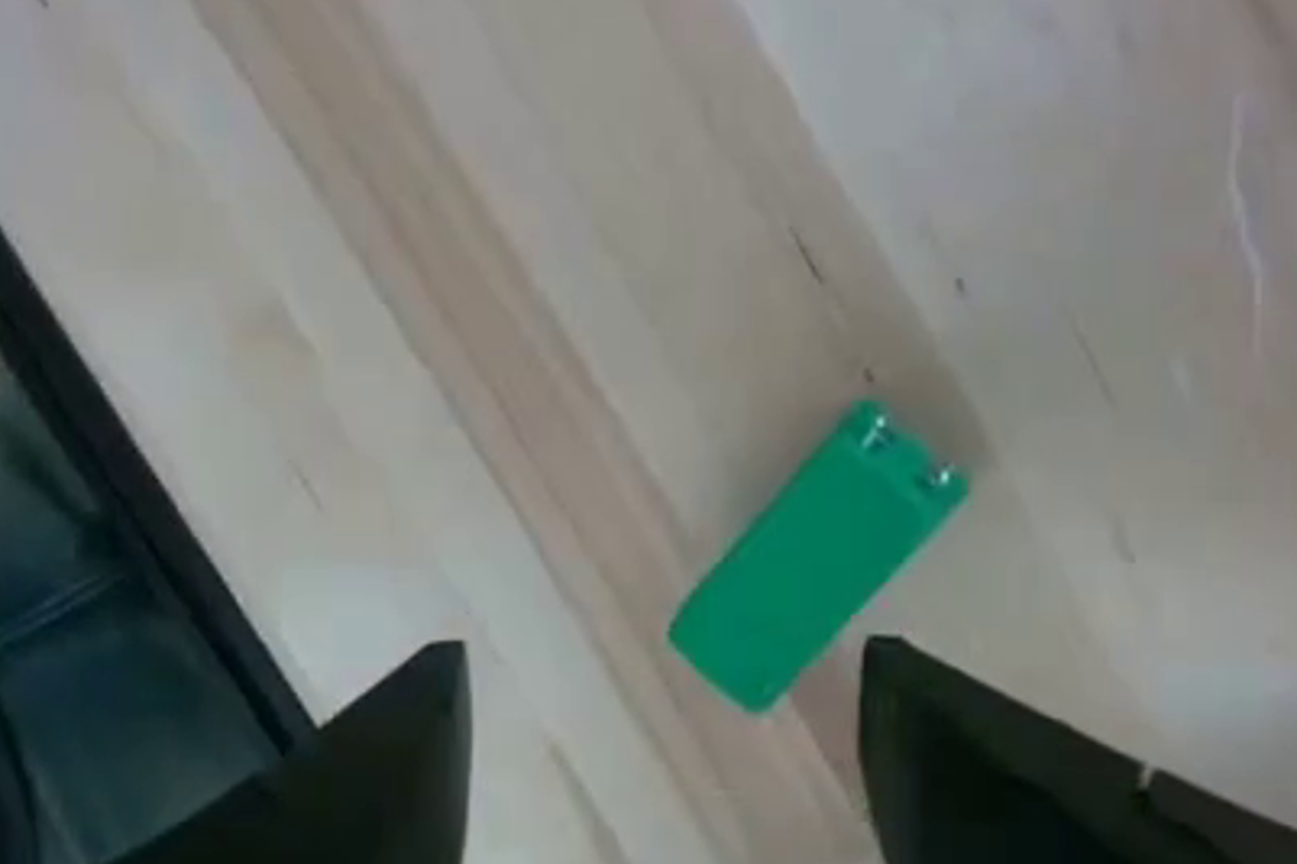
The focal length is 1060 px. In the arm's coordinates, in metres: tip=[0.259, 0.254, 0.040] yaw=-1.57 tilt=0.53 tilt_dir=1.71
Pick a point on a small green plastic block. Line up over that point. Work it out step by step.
Small green plastic block: at (868, 496)
Going straight down, the gripper lands at: (779, 593)
Gap right in the image ≈ 0.007 m
Gap up in the image ≈ 0.012 m
Image right, in the arm's axes = (cos(yaw), sin(yaw)) = (cos(-1.57), sin(-1.57)) = (0.001, -1.000)
Image up, in the arm's axes = (-sin(yaw), cos(yaw)) = (1.000, 0.001)
Move = gap right × image right + gap up × image up = 0.007 × (0.001, -1.000) + 0.012 × (1.000, 0.001) = (0.012, -0.007) m
Goal = tip + move = (0.259, 0.254) + (0.012, -0.007) = (0.271, 0.247) m
Distance to move = √(0.012² + (-0.007)²) = 0.014 m
Lined up already (within 0.02 m)? 0.014 < 0.02, so yes
